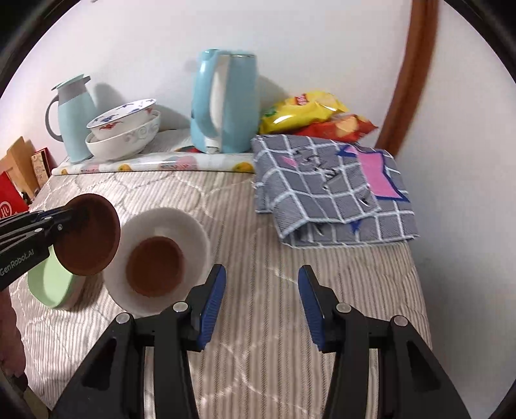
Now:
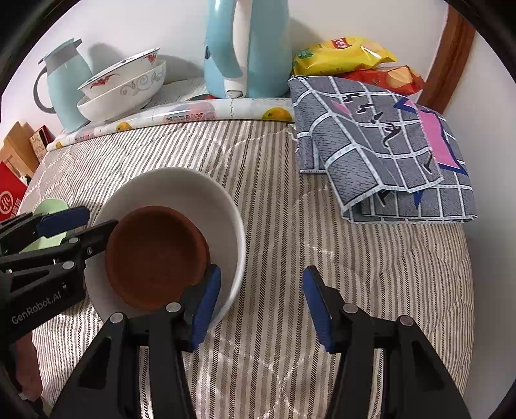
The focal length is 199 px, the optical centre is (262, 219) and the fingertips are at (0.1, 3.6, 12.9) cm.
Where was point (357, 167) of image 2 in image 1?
[290, 207]
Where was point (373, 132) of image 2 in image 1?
[315, 178]
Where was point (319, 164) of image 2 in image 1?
[269, 206]
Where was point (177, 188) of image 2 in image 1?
[168, 224]
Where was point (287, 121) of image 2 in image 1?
[251, 172]
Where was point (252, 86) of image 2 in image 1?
[226, 143]
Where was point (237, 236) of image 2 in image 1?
[207, 262]
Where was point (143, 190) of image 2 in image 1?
[143, 224]
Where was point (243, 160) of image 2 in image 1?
[216, 203]
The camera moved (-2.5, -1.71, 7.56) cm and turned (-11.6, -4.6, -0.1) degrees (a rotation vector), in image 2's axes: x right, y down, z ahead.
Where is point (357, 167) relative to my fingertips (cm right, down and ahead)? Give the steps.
Match in image 1: (290, 207)
Lens distortion: too large to triangulate
Depth ≈ 14.0 cm
Right of the camera ≈ 7.5 cm
Down from the camera ≈ -4.1 cm
From the fingertips = (right, down, depth) - fingertips = (7.5, -4.1, 14.0) - (0.1, 3.6, 12.9) = (7.4, -7.7, 1.1) cm
Between the fingers? no
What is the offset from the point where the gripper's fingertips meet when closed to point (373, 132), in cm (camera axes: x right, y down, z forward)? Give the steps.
Match in image 1: (315, 178)
Lens distortion: too large to triangulate
Depth ≈ 18.3 cm
Right of the camera ≈ 12.6 cm
Down from the camera ≈ -9.8 cm
From the fingertips = (right, down, depth) - fingertips = (12.6, -9.8, 18.3) - (0.1, 3.6, 12.9) = (12.5, -13.4, 5.4) cm
Between the fingers? no
